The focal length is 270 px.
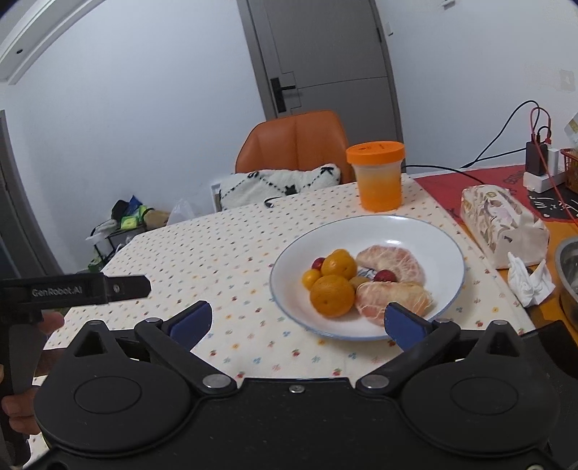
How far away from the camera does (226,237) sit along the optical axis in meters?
0.495

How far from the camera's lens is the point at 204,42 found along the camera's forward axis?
4.450 ft

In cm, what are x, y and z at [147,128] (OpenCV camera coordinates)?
(-107.5, -78.6, 160.7)

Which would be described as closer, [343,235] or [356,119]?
[343,235]

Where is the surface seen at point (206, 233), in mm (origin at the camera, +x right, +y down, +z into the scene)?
(-188, -12, 543)

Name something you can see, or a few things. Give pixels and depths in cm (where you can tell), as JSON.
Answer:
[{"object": "patterned tissue pack", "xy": [502, 221], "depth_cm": 24.4}, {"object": "crumpled tissue", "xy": [527, 280]}, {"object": "small yellow-orange fruit", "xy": [311, 278]}, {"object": "large orange", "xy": [331, 295], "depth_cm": 24.4}, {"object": "white plate", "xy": [426, 231], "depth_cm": 30.2}, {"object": "orange-lidded cup", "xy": [378, 177], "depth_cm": 42.1}]

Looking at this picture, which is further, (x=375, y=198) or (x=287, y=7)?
(x=287, y=7)

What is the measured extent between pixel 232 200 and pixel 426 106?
3.691 feet

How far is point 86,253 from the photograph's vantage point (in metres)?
2.061

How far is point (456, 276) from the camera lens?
223 millimetres

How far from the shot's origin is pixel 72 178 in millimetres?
1708

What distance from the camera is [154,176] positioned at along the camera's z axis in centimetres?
177.3

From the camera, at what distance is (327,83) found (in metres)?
1.527

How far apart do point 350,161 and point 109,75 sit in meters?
2.069

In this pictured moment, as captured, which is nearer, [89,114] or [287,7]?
[287,7]

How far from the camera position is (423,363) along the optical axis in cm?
6.3

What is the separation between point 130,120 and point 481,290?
2146 mm

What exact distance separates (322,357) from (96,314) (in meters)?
0.387
